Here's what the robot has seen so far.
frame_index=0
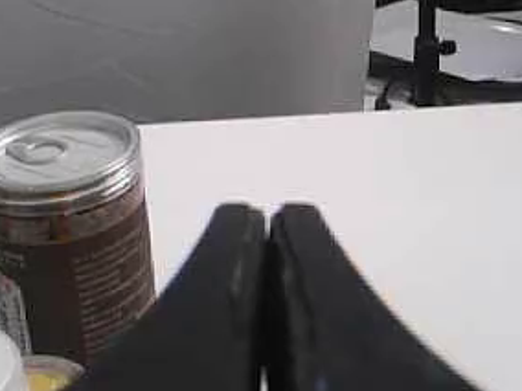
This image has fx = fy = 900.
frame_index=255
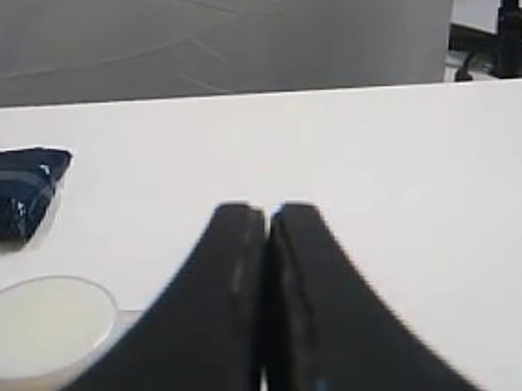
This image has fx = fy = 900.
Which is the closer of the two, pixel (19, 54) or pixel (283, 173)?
pixel (283, 173)
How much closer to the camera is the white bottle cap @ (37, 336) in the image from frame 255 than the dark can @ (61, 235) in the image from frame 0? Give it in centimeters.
16.5 cm
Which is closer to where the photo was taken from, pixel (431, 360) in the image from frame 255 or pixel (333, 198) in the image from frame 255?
pixel (431, 360) in the image from frame 255
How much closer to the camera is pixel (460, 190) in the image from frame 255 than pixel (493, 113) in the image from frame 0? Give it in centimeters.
13.9 cm
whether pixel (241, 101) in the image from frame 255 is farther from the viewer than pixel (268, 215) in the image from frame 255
yes
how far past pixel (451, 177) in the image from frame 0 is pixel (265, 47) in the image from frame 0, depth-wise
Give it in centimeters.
45.6 cm
